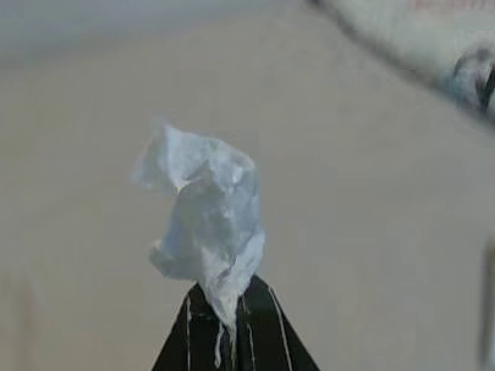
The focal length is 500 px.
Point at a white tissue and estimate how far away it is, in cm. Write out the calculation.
Pixel: (212, 245)
Edges: (172, 277), (226, 144)
Apparent span = sqrt((226 - 172)**2 + (277 - 144)**2) = 144 px
Physical span ~ 2.8 cm
Distance = focal length * physical span / apparent span = 500 * 2.8 / 144 = 9.7 cm
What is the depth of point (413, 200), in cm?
50.0
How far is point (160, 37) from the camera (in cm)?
82.9
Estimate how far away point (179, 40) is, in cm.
81.7
